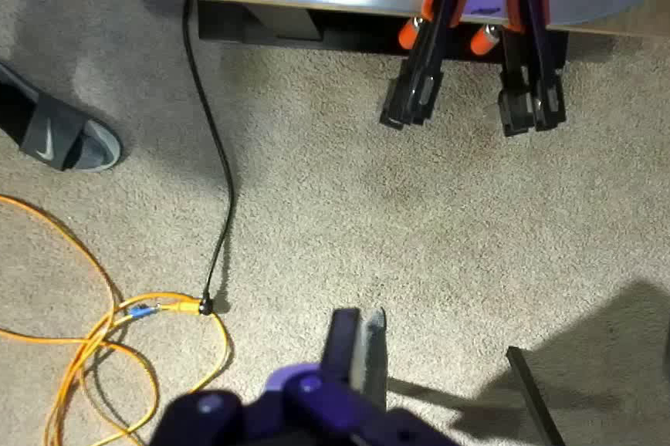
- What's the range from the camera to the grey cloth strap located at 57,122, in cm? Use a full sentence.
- The camera is separated from the grey cloth strap located at 57,122 by 104.5 cm.
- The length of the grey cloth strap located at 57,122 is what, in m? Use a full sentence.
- The estimated length of the grey cloth strap located at 57,122 is 0.114 m.
